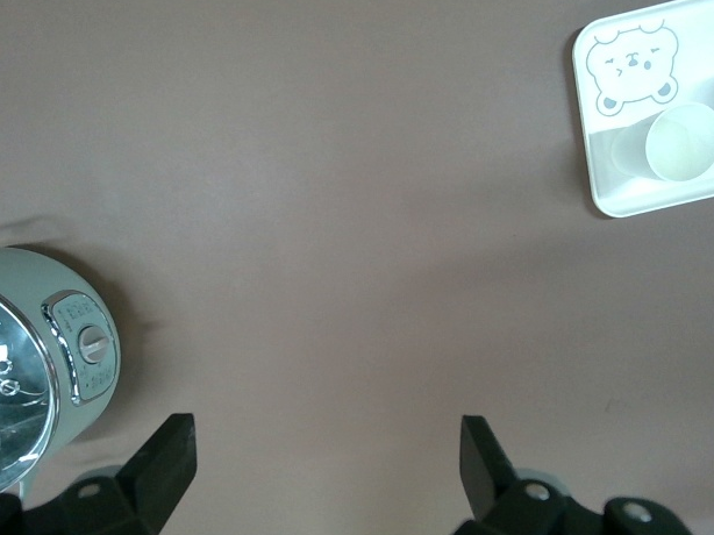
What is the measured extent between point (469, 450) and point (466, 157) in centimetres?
44.1

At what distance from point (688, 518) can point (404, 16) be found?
29.07 inches

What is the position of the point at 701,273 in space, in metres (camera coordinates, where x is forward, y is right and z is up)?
(0.549, 0.423, -0.008)

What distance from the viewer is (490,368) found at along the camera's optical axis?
0.569 m

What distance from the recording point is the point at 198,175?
532mm

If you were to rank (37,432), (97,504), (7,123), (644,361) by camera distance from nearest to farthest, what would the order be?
1. (97,504)
2. (37,432)
3. (7,123)
4. (644,361)

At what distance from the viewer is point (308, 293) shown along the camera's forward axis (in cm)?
55.5

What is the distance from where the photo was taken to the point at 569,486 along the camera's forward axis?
59.5 centimetres

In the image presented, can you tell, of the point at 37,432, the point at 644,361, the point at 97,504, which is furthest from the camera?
the point at 644,361

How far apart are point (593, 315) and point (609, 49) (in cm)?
31.0

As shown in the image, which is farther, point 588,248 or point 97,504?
point 588,248

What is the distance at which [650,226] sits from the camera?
540 millimetres

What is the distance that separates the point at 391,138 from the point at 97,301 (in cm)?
38.9

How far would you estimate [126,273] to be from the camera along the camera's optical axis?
0.551 meters

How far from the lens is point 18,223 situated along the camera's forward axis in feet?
1.777

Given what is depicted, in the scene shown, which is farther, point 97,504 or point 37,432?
point 37,432

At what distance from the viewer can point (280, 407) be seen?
579mm

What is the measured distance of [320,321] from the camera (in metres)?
0.560

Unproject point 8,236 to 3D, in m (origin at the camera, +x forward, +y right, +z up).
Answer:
(0.544, -0.425, 0.038)

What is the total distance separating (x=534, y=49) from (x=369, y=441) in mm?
515

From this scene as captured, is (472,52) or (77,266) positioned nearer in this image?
(472,52)

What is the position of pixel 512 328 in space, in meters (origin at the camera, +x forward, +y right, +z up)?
(0.561, 0.193, -0.076)

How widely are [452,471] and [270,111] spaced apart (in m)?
0.510
